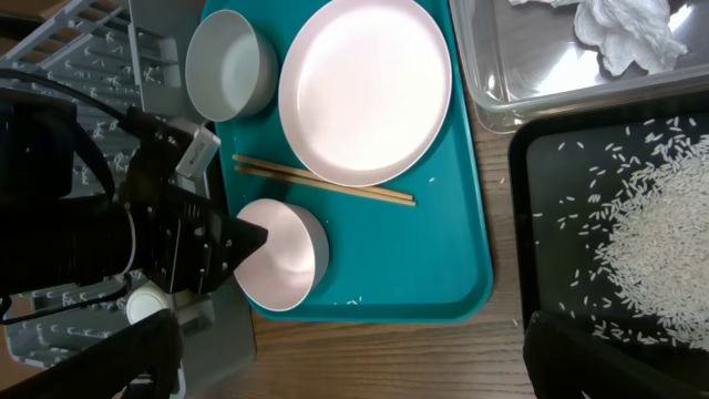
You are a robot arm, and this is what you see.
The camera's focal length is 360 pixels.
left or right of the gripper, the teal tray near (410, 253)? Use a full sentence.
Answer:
To bring the tool in line with the teal tray near (410, 253), nudge it right.
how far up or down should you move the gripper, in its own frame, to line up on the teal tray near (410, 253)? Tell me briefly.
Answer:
You'd move 124 mm down.
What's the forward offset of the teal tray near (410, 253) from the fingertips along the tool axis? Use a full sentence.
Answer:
To be level with the teal tray near (410, 253), the gripper must still advance 226 mm.
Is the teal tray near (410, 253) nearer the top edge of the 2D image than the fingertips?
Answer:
Yes.
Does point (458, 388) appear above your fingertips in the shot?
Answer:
No.
